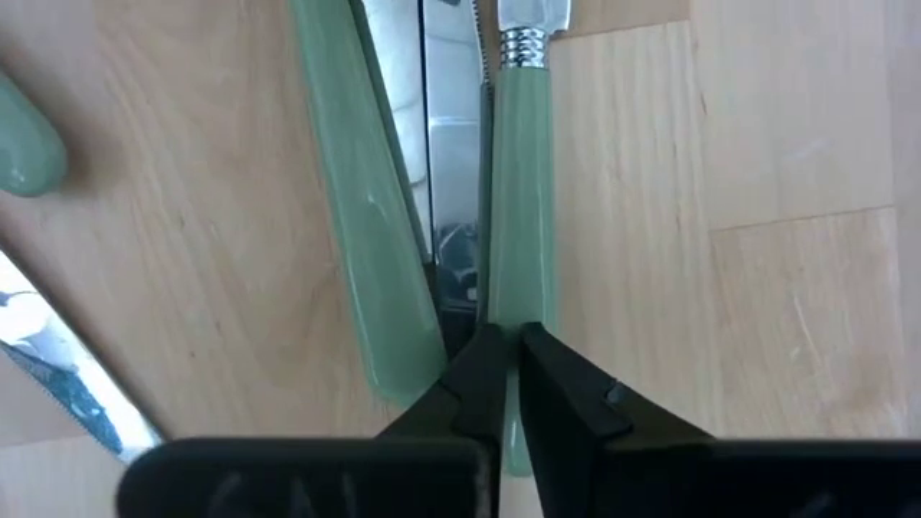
the green handle @ (x=518, y=216) target offset from the jaw tips: Right by 0 cm; up by 3 cm; back by 1 cm.
